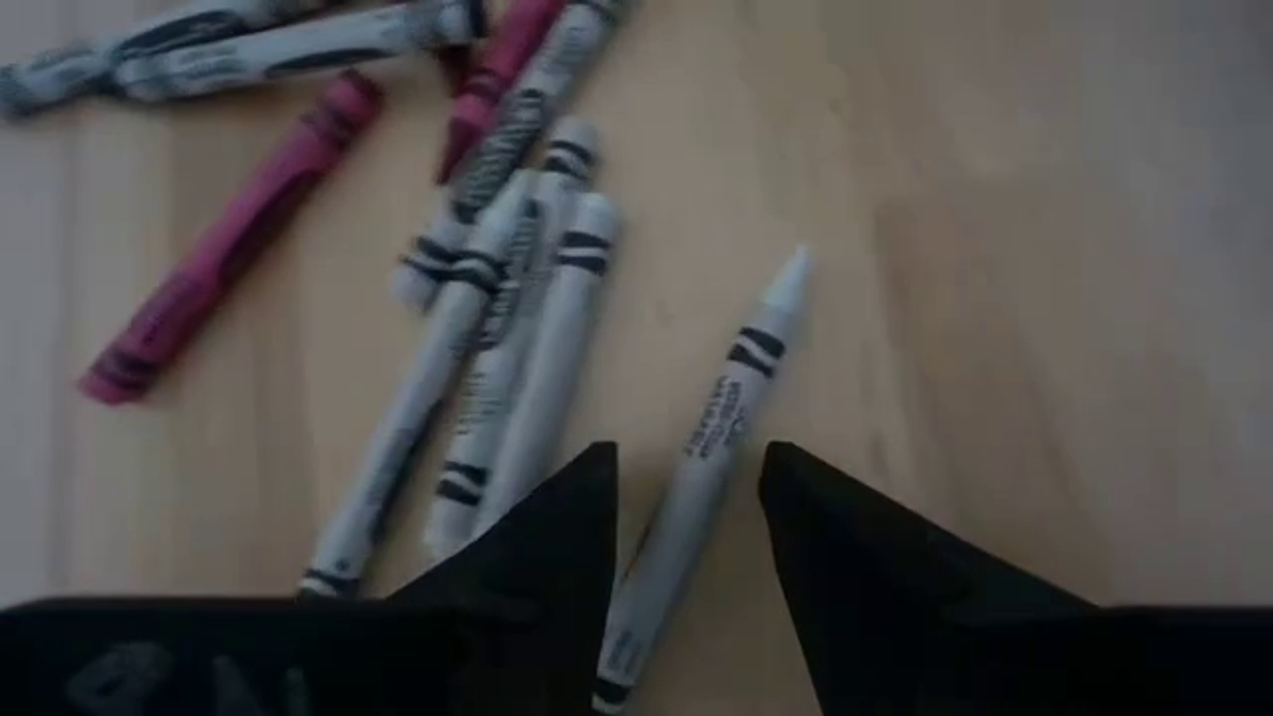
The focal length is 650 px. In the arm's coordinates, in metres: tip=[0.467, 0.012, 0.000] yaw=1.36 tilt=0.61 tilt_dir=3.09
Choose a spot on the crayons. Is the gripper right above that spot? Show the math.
Crayons: at (721, 406)
Where the gripper would land: (700, 476)
Error right in the image ≈ 0.004 m
Error up in the image ≈ 0.012 m
Image right, in the arm's axes = (cos(yaw), sin(yaw)) = (cos(1.36), sin(1.36)) = (0.209, 0.978)
Image up, in the arm's axes = (-sin(yaw), cos(yaw)) = (-0.978, 0.209)
Move = error right × image right + error up × image up = 0.004 × (0.209, 0.978) + 0.012 × (-0.978, 0.209) = (-0.011, 0.006) m
Target = tip + move = (0.467, 0.012) + (-0.011, 0.006) = (0.456, 0.018) m
Length of the move = √((-0.011)² + 0.006²) = 0.013 m
Lined up (within 0.02 m)? 0.013 < 0.02, so yes
